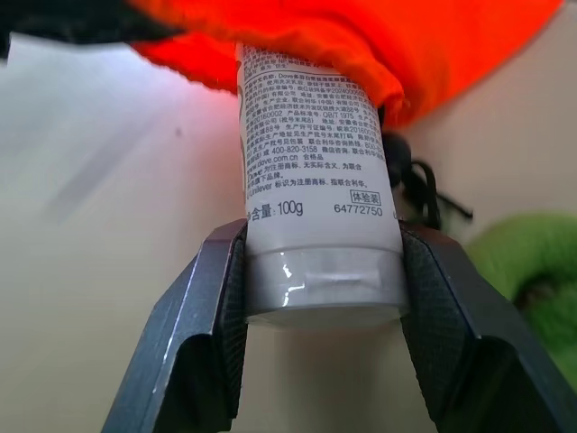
Taking depth into account, what's the distance between the surface at [141, 155] and the surface at [337, 255], in inches? Leave out the unit.
Answer: 4.8
Is the surface at [141, 155] nearer the camera than the surface at [285, 287], or is it the reverse?
Answer: surface at [285, 287]
How far from the camera would you say the surface at [361, 276] is, in inches? Leave out the unit.
Answer: 2.9
Could you check which is nearer to the camera, the surface at [331, 254] or the surface at [85, 172]?
Answer: surface at [331, 254]
What's the camera's distance to the surface at [337, 255], in inches? Leave out the unit.
Answer: 3.0
Has the surface at [307, 206] got more than 4.6 inches of space between it and the camera? Answer yes or no.
Answer: No
If you stretched a string from the surface at [285, 287] straight to the surface at [331, 254], how long would it be, in inches? Leave out the unit.
Answer: 0.5
